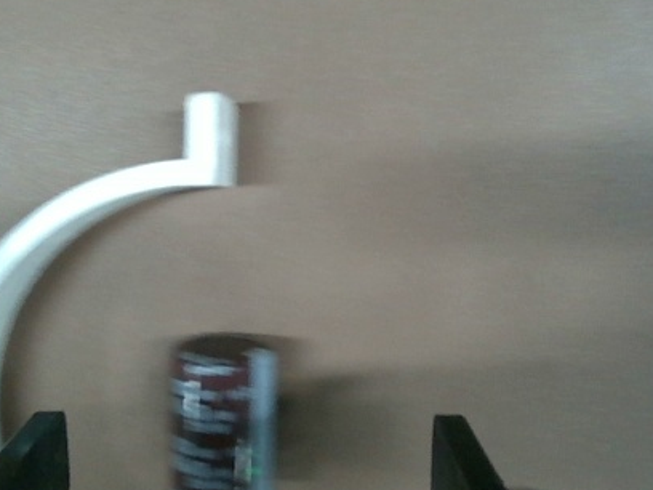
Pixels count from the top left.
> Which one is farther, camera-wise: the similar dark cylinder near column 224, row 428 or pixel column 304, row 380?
Pixel column 304, row 380 is the more distant one.
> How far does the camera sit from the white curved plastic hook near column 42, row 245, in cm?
Around 17.4cm.
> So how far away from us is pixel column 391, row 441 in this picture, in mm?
Roughly 199mm from the viewpoint.
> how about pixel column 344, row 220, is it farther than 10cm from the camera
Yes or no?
yes
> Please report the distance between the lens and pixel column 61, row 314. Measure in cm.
That's 19.6cm.
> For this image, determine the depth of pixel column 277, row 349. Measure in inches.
Depth: 7.7in.
